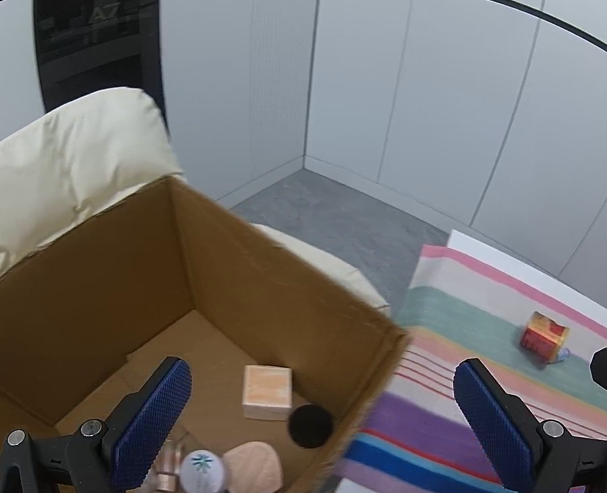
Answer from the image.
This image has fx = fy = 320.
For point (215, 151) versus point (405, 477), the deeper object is point (215, 151).
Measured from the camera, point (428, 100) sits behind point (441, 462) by 80.7 cm.
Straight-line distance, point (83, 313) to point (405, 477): 37.9 cm.
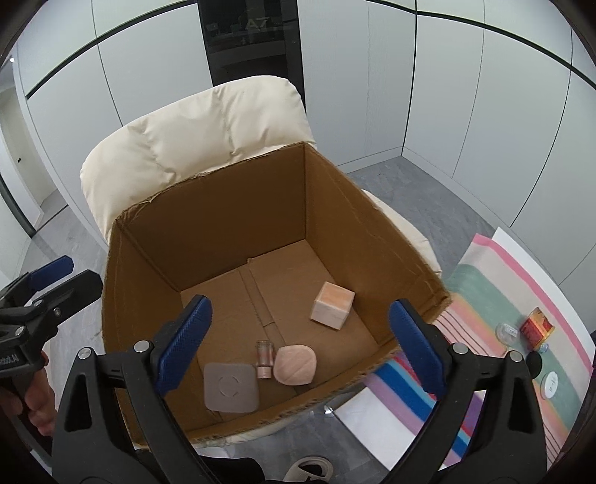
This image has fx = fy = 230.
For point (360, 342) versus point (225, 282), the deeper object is point (225, 282).
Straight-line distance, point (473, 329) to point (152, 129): 69.5 cm.
